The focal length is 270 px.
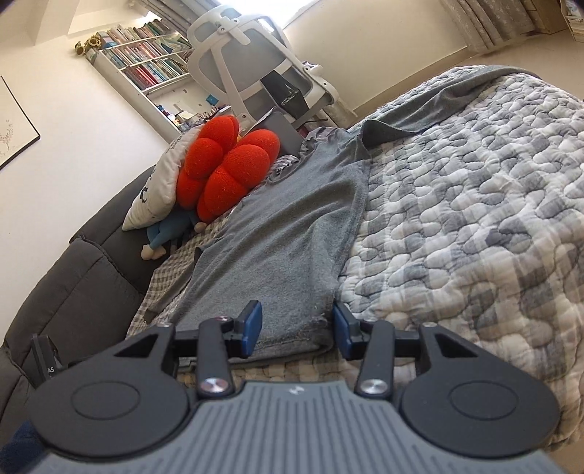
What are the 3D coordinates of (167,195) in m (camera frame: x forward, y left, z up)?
(0.758, 0.386, 0.140)

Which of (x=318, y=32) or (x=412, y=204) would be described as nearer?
(x=412, y=204)

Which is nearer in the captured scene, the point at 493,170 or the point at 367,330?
the point at 367,330

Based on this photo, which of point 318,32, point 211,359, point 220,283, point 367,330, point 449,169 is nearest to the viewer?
point 211,359

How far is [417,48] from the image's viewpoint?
5.221 ft

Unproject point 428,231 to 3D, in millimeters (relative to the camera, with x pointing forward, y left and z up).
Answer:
(160, -87, 6)

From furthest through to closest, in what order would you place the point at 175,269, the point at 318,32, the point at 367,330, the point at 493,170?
the point at 318,32 → the point at 175,269 → the point at 493,170 → the point at 367,330

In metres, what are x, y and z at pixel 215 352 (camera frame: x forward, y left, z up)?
(0.071, 0.023, -0.032)

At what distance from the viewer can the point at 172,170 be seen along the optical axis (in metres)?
0.795

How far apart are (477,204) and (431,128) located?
0.505 ft

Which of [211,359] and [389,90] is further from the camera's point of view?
[389,90]

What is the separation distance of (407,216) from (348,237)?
0.051 meters

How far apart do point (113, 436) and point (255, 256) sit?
291 millimetres

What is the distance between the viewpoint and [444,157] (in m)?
0.203

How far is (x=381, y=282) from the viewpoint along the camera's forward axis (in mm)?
158

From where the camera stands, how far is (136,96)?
1353 mm

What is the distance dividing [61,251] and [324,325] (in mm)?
1283

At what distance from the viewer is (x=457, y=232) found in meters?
0.141

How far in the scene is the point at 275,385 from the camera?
57 mm

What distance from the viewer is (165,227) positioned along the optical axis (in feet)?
2.929

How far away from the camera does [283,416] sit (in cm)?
4.7

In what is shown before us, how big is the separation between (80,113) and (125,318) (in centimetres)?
125.4

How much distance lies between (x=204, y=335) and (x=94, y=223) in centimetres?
118.3
